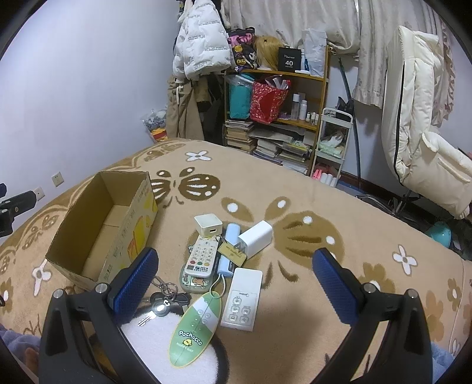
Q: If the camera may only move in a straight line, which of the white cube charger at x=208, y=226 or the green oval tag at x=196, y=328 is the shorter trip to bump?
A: The green oval tag.
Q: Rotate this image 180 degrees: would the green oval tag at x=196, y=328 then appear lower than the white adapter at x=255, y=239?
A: No.
